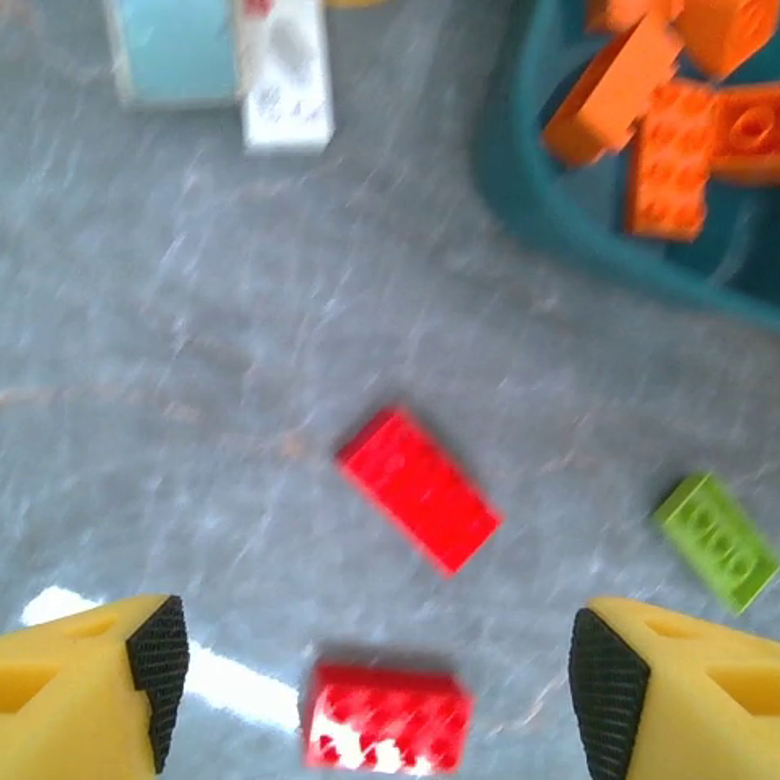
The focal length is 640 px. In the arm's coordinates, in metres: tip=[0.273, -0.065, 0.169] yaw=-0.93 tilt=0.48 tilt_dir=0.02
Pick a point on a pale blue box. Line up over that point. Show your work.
Pale blue box: pixel (176, 49)
Going straight down, the gripper lands at: (261, 457)
Error right in the picture ≈ -0.027 m
Error up in the picture ≈ 0.133 m
Picture right, in the arm's axes = (cos(yaw), sin(yaw)) = (cos(-0.93), sin(-0.93)) = (0.598, -0.802)
Picture up, in the arm's axes = (-sin(yaw), cos(yaw)) = (0.802, 0.598)
Move = error right × picture right + error up × picture up = -0.027 × (0.598, -0.802) + 0.133 × (0.802, 0.598) = (0.091, 0.101) m
New position = tip + move = (0.273, -0.065) + (0.091, 0.101) = (0.364, 0.036) m
Length of the move = √(0.091² + 0.101²) = 0.136 m
Already lined up (within 0.02 m)? 0.136 ≥ 0.02, so no
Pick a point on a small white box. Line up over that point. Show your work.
Small white box: pixel (286, 90)
Going straight down, the gripper lands at: (261, 457)
Error right in the picture ≈ 0.010 m
Error up in the picture ≈ 0.134 m
Picture right, in the arm's axes = (cos(yaw), sin(yaw)) = (cos(-0.93), sin(-0.93)) = (0.598, -0.802)
Picture up, in the arm's axes = (-sin(yaw), cos(yaw)) = (0.802, 0.598)
Move = error right × picture right + error up × picture up = 0.010 × (0.598, -0.802) + 0.134 × (0.802, 0.598) = (0.113, 0.072) m
New position = tip + move = (0.273, -0.065) + (0.113, 0.072) = (0.386, 0.007) m
Length of the move = √(0.113² + 0.072²) = 0.134 m
Already lined up (within 0.02 m)? 0.134 ≥ 0.02, so no
